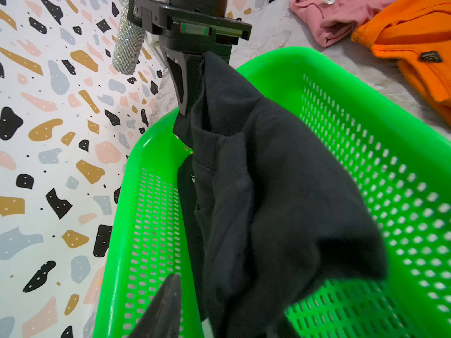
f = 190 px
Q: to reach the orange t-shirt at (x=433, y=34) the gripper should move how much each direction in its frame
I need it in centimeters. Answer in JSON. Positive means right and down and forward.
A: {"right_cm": 27.3, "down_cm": -12.8, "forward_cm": 22.3}
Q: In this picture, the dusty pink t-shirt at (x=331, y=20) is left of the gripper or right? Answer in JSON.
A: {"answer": "right"}
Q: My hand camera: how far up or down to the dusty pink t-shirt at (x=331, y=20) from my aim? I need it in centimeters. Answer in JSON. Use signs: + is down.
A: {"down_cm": -16.2}
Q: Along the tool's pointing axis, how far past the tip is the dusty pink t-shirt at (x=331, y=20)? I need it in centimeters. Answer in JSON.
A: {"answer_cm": 33.5}
